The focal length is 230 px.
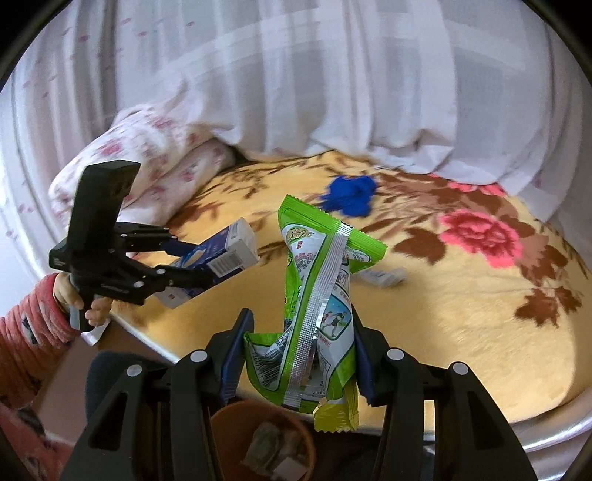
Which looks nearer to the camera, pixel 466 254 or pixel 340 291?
pixel 340 291

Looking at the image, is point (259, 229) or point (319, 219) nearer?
point (319, 219)

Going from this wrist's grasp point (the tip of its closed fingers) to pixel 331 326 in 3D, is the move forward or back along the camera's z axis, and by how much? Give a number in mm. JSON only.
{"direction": "back", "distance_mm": 35}

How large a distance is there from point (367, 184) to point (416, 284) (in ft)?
0.697

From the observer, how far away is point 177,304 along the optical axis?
210 mm

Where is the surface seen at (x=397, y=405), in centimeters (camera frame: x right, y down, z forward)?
(2.9, 4.3, 5.1)

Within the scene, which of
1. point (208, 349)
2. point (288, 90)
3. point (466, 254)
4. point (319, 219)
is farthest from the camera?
point (288, 90)

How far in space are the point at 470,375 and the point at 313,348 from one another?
67mm

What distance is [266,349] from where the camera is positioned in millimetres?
100

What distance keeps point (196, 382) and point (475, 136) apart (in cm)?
71.5

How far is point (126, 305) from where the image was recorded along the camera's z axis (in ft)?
1.032

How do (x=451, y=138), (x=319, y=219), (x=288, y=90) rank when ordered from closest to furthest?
(x=319, y=219) → (x=451, y=138) → (x=288, y=90)

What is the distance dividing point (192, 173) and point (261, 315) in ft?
1.699

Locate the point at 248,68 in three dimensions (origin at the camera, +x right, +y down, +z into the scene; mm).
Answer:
(-141, -537, 473)

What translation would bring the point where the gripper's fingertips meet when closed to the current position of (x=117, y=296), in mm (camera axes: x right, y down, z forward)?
(-144, -5, 7)

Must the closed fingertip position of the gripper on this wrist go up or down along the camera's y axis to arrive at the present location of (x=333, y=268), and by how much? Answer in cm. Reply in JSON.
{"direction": "up", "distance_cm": 3.1}

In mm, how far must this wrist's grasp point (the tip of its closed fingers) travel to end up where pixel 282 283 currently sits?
182

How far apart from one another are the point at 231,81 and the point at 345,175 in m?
0.434

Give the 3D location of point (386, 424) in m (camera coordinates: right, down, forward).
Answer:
(0.025, 0.047, 0.048)

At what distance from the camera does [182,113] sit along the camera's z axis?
49.3 cm

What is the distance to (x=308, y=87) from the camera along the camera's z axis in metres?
0.495

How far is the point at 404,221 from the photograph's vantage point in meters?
0.401

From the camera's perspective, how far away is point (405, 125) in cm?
47.2

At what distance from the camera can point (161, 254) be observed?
415mm

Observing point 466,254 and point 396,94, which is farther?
point 396,94

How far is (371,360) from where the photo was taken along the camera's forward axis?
0.076 meters

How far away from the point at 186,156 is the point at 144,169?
0.197 m
